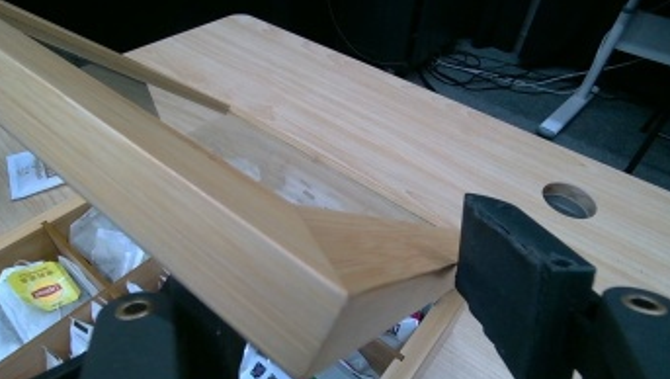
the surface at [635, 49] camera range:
164 centimetres
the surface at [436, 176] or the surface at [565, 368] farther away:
The surface at [436, 176]
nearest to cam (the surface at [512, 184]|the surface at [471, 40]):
The surface at [512, 184]
